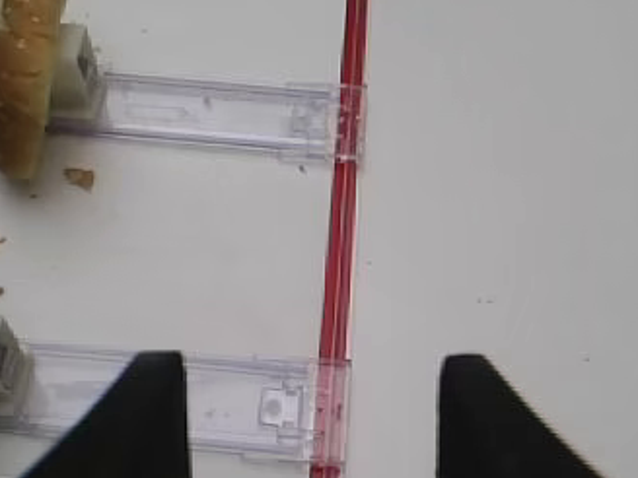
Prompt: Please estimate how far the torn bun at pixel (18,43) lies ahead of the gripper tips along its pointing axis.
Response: 23.4 cm

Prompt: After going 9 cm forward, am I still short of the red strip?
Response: Yes

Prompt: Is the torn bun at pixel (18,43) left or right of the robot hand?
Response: Left

